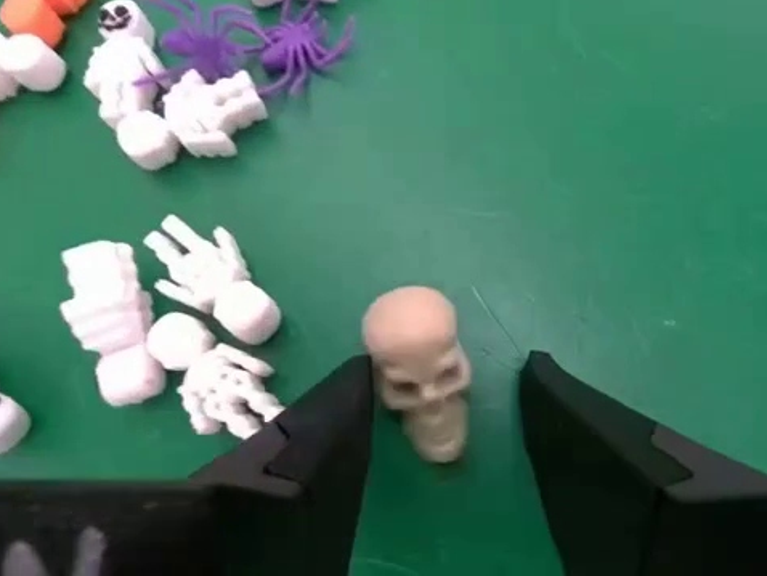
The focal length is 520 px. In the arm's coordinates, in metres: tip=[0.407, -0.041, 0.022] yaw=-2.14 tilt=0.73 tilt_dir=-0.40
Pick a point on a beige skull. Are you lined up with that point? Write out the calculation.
Beige skull: at (417, 368)
Going straight down, the gripper lands at: (446, 378)
Offset right in the image: about -0.004 m
Offset up in the image: about -0.001 m
Image right, in the arm's axes = (cos(yaw), sin(yaw)) = (cos(-2.14), sin(-2.14)) = (-0.539, -0.842)
Image up, in the arm's axes = (-sin(yaw), cos(yaw)) = (0.842, -0.539)
Move = offset right * image right + offset up * image up = -0.004 * (-0.539, -0.842) + (-0.001) * (0.842, -0.539) = (0.001, 0.004) m
Target = tip + move = (0.407, -0.041) + (0.001, 0.004) = (0.408, -0.037) m
Distance to move = sqrt(0.001^2 + 0.004^2) = 0.004 m
Lined up (within 0.02 m)? 0.004 < 0.02, so yes
